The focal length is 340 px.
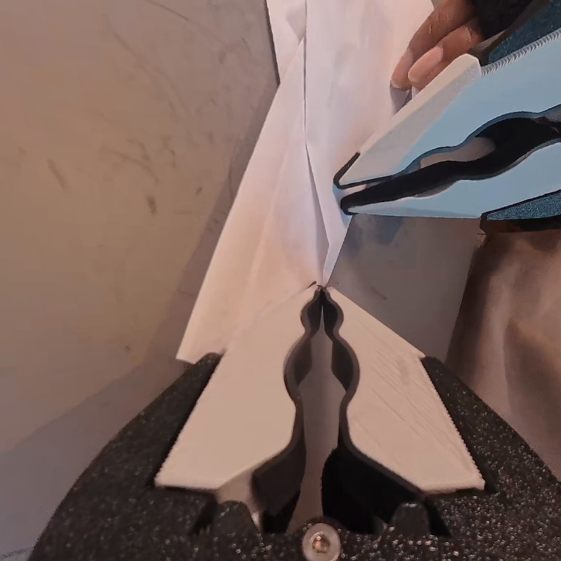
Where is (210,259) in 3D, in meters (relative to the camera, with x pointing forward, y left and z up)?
(0.121, 0.022, 0.005)

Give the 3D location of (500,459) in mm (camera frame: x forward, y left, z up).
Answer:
(59, -45, -36)

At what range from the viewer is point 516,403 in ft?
0.770

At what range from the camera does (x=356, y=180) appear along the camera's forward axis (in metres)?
0.153

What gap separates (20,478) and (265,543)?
0.071 meters

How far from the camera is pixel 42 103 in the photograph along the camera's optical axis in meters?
0.093

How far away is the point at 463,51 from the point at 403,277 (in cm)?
11.6

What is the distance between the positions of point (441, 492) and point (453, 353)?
0.847 feet

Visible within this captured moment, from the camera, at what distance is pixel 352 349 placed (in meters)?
0.096

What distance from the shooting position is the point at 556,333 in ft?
0.799

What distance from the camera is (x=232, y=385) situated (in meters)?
0.086

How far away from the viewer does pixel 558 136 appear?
133 millimetres

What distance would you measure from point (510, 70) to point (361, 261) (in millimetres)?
95

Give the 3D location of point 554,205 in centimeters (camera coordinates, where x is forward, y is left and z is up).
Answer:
(15.2, -13.1, 3.5)

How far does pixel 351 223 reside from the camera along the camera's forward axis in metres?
0.175

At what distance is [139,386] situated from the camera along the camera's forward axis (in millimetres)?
104
